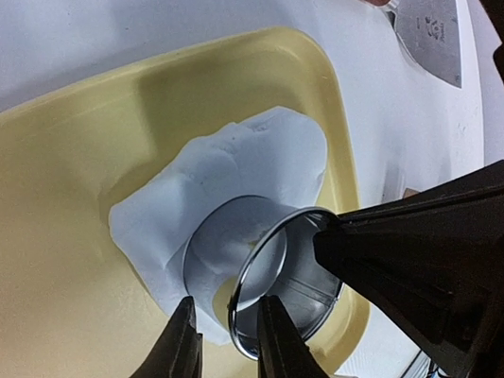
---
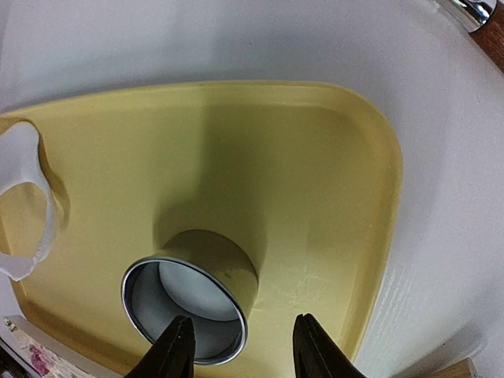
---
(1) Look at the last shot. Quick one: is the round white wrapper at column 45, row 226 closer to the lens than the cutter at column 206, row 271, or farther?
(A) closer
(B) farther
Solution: B
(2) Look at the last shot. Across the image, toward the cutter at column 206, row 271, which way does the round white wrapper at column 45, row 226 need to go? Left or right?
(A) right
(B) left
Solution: A
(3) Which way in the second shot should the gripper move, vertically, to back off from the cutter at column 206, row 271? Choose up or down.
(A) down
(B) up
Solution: A
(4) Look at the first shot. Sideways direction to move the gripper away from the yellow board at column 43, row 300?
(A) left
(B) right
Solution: B
